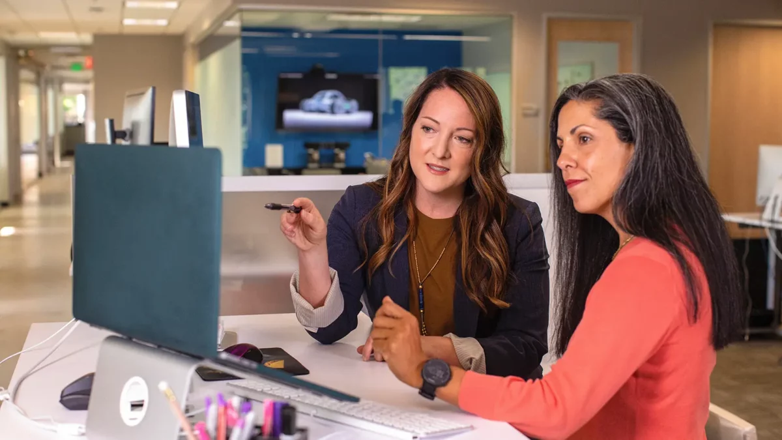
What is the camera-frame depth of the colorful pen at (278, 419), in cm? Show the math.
Edges: (280, 401), (273, 436)
True span across the line of sight ≈ 5.0 cm
Apparent span = √((280 − 273)² + (436 − 401)²) = 36 px
Focal length ≈ 830 px
Depth = focal length × true span / apparent span = 830 × 5.0 / 36 = 115.3 cm
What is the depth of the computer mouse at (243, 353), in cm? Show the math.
Edges: (223, 349), (262, 360)
True span across the line of sight ≈ 8.3 cm
Apparent span = √((262 − 223)² + (360 − 349)²) = 41 px
Depth = focal length × true span / apparent span = 830 × 8.3 / 41 = 168.0 cm
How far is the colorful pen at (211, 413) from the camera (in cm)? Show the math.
Edges: (211, 397), (210, 435)
True span across the line of sight ≈ 5.2 cm
Apparent span = √((211 − 210)² + (435 − 397)²) = 38 px
Depth = focal length × true span / apparent span = 830 × 5.2 / 38 = 113.6 cm
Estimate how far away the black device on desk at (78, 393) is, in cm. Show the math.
Edges: (84, 374), (84, 410)
True span across the line of sight ≈ 6.4 cm
Apparent span = 410 − 374 = 36 px
Depth = focal length × true span / apparent span = 830 × 6.4 / 36 = 147.6 cm
